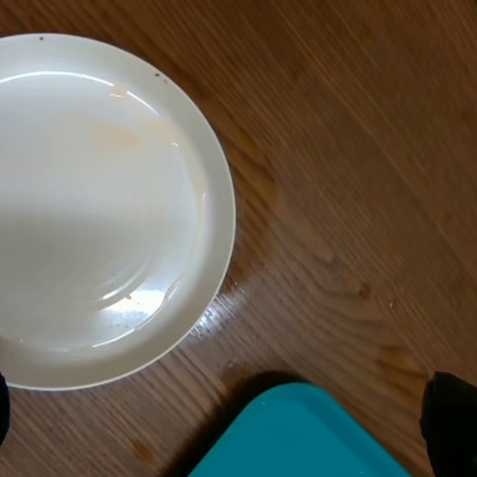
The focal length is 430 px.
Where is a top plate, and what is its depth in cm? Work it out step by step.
Pixel: (47, 206)
Edges: (47, 33), (47, 390)
Size in the image = 390 - 33 = 357 px
Real size ≈ 18.5 cm
Distance = focal length × real size / size in the image = 430 × 18.5 / 357 = 22.3 cm
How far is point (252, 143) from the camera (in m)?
0.297
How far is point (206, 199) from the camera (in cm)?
26.7
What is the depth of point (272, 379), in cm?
30.0
